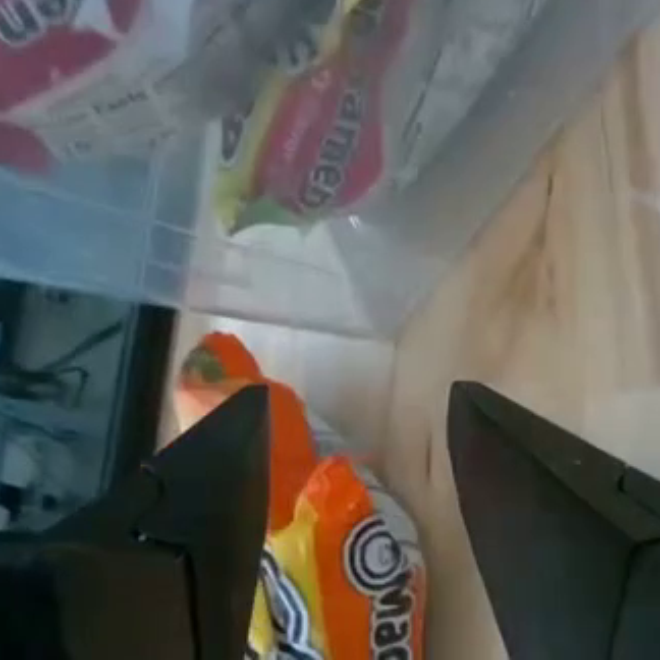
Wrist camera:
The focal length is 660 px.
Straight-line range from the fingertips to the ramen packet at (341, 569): 3.5 centimetres.
